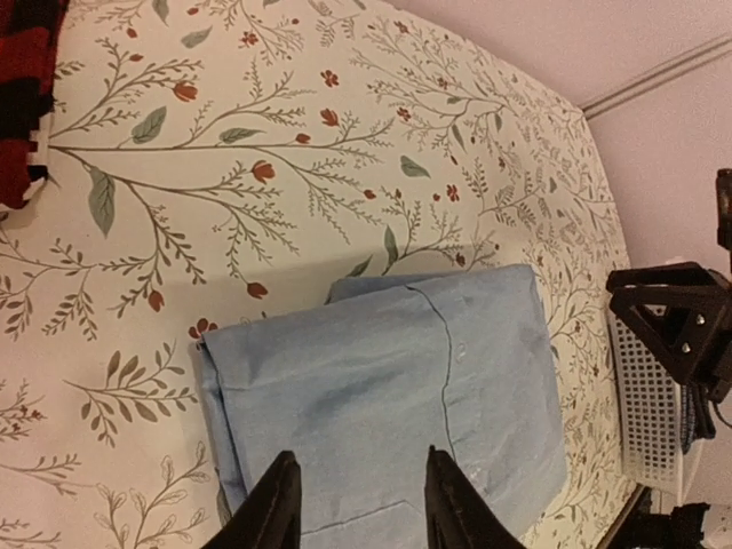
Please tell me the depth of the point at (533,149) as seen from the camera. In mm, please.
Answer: Somewhere near 454 millimeters.
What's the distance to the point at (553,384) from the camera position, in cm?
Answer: About 31.2 centimeters.
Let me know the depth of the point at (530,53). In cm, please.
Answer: 48.8 centimeters or so.
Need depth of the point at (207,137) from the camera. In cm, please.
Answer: The camera is 21.4 centimeters from the point at (207,137).
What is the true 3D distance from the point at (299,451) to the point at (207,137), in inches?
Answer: Around 7.2 inches.
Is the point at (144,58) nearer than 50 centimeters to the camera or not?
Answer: Yes.
